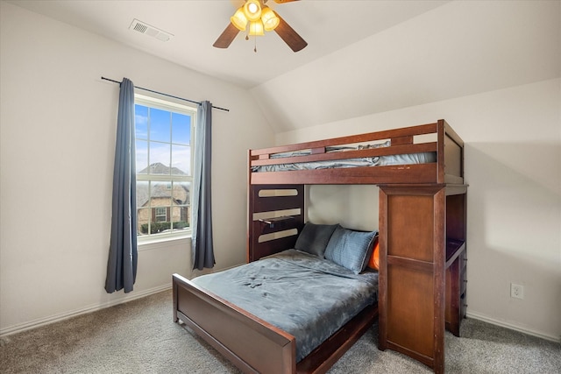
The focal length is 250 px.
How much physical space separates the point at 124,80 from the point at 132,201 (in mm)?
1232

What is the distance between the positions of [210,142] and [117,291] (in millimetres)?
1914

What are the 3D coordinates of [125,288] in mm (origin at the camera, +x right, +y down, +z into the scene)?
(-1545, 1015, 2545)

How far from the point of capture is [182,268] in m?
3.13

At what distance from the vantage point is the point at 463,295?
2.34 meters

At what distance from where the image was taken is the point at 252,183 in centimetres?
292

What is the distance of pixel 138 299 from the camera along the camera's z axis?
272 cm

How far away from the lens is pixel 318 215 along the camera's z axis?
11.9 feet

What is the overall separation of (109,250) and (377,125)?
10.6 feet

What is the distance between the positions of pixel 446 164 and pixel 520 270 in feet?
4.31

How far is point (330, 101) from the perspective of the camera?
324 centimetres

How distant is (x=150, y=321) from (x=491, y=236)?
3174 millimetres

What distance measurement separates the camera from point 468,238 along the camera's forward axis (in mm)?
2434

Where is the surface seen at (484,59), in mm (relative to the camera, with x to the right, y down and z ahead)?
(1733, -1088, 2168)

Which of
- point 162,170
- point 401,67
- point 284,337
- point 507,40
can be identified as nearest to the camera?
point 284,337

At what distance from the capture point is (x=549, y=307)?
206 centimetres

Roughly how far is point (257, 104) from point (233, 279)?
8.88 ft

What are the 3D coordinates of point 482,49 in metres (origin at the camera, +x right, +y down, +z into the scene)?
(1.69, -1.15, 2.13)

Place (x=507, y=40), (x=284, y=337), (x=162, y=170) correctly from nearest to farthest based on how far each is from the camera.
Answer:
(x=284, y=337)
(x=507, y=40)
(x=162, y=170)

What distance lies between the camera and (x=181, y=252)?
311 centimetres

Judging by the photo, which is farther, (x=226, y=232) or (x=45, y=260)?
(x=226, y=232)

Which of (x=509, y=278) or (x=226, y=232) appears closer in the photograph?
(x=509, y=278)

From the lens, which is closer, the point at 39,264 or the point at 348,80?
the point at 39,264
